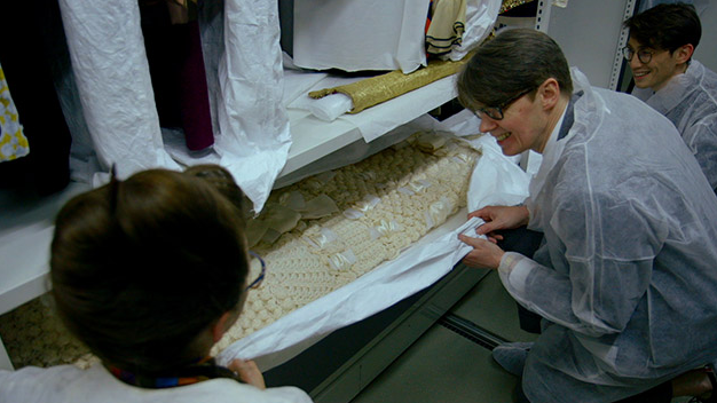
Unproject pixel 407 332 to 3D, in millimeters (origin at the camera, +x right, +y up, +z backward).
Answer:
(137, -371, -1455)

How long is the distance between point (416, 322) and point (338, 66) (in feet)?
2.44

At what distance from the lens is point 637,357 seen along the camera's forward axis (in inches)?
42.7

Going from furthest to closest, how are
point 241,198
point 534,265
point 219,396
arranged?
1. point 534,265
2. point 241,198
3. point 219,396

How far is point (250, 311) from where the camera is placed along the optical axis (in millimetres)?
1018

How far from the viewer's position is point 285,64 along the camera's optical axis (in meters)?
1.42

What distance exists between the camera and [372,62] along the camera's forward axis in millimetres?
1293

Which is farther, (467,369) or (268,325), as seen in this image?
(467,369)

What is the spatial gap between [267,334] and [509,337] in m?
0.93

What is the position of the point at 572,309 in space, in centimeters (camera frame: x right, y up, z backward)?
(44, -22, -107)

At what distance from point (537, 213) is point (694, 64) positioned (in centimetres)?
81

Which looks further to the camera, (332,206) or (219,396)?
(332,206)

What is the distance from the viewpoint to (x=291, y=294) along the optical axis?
1069mm

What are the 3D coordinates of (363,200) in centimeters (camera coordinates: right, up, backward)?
(1, 0, -135)

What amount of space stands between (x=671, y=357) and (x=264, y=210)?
0.94 m

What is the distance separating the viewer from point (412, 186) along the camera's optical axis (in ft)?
4.71

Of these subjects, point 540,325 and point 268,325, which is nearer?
point 268,325

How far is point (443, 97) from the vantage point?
4.32 ft

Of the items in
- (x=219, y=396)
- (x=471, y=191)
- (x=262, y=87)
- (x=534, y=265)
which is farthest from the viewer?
(x=471, y=191)

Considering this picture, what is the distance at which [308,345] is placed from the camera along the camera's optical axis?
3.28ft

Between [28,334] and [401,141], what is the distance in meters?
1.10

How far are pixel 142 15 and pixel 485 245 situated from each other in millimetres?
834

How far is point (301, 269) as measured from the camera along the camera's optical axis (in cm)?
113
